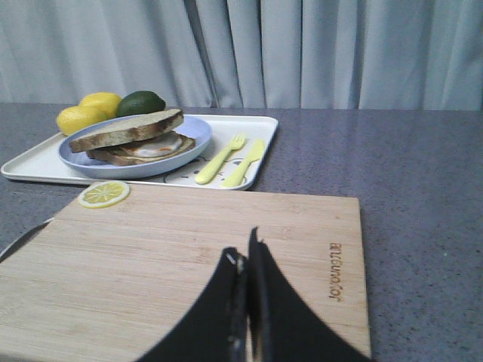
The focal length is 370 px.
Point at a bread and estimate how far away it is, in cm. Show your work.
Location: (146, 126)
Opposite edges: (70, 141), (183, 119)
Size in pixels = sqrt((183 - 70)^2 + (141 - 119)^2) = 115 px
Actual size ≈ 16.2 cm
Distance = focal length * actual size / size in pixels = 370 * 16.2 / 115 = 52.1 cm
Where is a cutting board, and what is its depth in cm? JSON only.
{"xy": [106, 279], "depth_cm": 31.7}
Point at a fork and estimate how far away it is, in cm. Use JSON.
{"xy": [204, 177], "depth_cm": 47.8}
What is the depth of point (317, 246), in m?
0.333
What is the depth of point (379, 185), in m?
0.455
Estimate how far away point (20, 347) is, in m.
0.264
